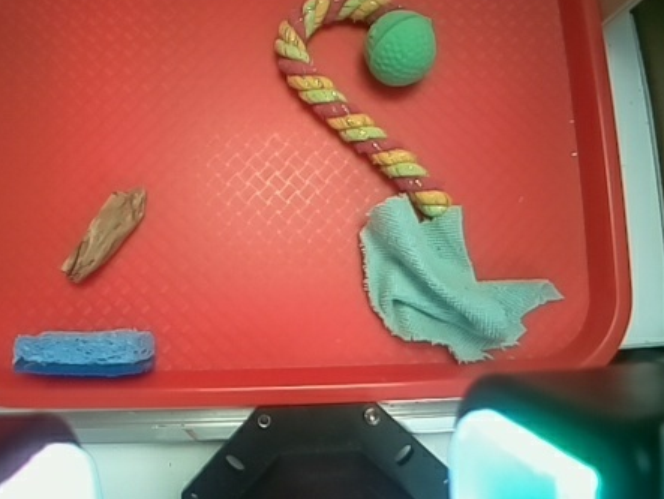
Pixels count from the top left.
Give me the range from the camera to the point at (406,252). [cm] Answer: About 27.6 cm
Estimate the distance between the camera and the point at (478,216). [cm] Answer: About 30.9 cm
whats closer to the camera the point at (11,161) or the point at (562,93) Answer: The point at (11,161)
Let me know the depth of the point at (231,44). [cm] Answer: About 30.4 cm
